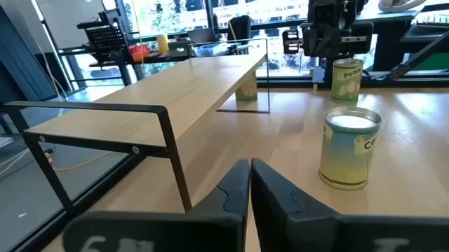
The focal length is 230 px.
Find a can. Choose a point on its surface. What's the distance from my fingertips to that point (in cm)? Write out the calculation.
Where the fingertips would meet: pixel (247, 167), depth ≈ 11.0 cm
Can: pixel (351, 122), depth ≈ 29.7 cm
Forward = object depth − fingertip depth = 29.7 − 11.0 = 18.7 cm
Right of the fingertips ≈ 15.5 cm
Down from the fingertips ≈ -2.7 cm
Straight-line distance = √(forward² + right² + down²) = √(18.7² + 15.5² + (-2.7)²) = 24.4 cm
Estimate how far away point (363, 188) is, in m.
0.315
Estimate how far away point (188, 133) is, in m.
0.212
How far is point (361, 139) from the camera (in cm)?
27.7
